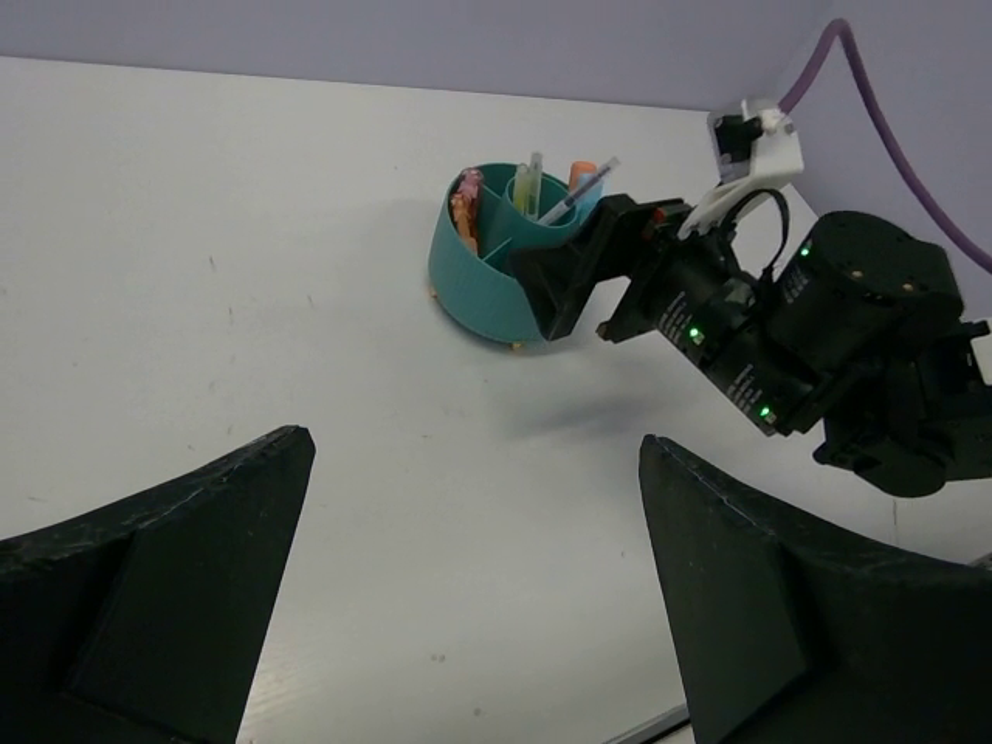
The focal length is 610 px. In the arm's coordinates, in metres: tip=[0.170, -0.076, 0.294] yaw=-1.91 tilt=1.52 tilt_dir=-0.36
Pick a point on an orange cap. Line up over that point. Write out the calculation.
Orange cap: pixel (580, 166)
Going straight down, the gripper lands at: (340, 668)
Error right in the picture: about 0.129 m
Error up in the picture: about 0.385 m
Picture right, in the arm's axes = (cos(yaw), sin(yaw)) = (cos(-1.91), sin(-1.91)) = (-0.333, -0.943)
Picture up, in the arm's axes = (-sin(yaw), cos(yaw)) = (0.943, -0.333)
Move = error right * picture right + error up * picture up = 0.129 * (-0.333, -0.943) + 0.385 * (0.943, -0.333) = (0.320, -0.250) m
Goal = tip + move = (0.170, -0.076) + (0.320, -0.250) = (0.490, -0.326) m
Length of the move = sqrt(0.320^2 + (-0.250)^2) = 0.406 m
Lined up to begin with (within 0.02 m)? 0.406 >= 0.02, so no
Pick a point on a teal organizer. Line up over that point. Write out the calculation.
Teal organizer: pixel (476, 293)
Going straight down, the gripper lands at: (340, 668)
Error right in the picture: about 0.058 m
Error up in the picture: about 0.268 m
Picture right, in the arm's axes = (cos(yaw), sin(yaw)) = (cos(-1.91), sin(-1.91)) = (-0.333, -0.943)
Picture up, in the arm's axes = (-sin(yaw), cos(yaw)) = (0.943, -0.333)
Move = error right * picture right + error up * picture up = 0.058 * (-0.333, -0.943) + 0.268 * (0.943, -0.333) = (0.233, -0.144) m
Goal = tip + move = (0.170, -0.076) + (0.233, -0.144) = (0.403, -0.220) m
Length of the move = sqrt(0.233^2 + (-0.144)^2) = 0.274 m
Lined up to begin with (within 0.02 m)? 0.274 >= 0.02, so no
